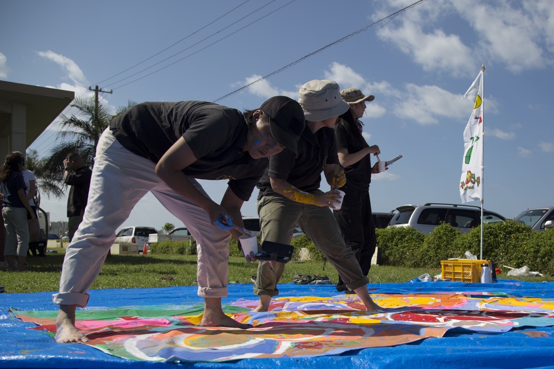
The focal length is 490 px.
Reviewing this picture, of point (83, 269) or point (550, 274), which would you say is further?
point (550, 274)

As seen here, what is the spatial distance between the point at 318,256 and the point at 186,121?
13020 millimetres

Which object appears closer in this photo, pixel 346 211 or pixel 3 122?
pixel 346 211

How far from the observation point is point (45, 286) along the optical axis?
5447 millimetres

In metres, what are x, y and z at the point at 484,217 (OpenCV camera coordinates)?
(5.57, 0.89, 13.13)

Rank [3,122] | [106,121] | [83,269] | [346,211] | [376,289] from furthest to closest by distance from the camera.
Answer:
1. [106,121]
2. [3,122]
3. [376,289]
4. [346,211]
5. [83,269]

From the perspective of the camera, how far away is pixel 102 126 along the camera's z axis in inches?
765

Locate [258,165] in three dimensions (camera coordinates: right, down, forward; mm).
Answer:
(-100, -103, 2660)

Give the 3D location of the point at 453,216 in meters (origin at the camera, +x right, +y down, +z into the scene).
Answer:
(4.63, 0.83, 12.85)

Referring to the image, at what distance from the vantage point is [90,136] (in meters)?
19.3

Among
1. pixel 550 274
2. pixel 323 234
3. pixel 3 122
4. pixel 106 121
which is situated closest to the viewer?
pixel 323 234

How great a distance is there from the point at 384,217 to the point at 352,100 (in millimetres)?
13373

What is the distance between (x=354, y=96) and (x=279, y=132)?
2.05 m

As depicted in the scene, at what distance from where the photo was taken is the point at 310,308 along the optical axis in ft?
11.7

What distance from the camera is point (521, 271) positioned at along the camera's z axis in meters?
8.29

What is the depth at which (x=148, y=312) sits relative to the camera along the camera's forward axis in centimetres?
331

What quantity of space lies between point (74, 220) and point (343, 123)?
4904mm

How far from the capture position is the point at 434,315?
3.02 meters

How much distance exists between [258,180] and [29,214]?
5.55 metres

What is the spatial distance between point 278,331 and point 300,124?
1012 millimetres

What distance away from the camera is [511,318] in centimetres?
287

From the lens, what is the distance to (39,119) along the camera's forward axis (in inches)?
533

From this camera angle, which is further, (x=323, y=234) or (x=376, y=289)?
(x=376, y=289)
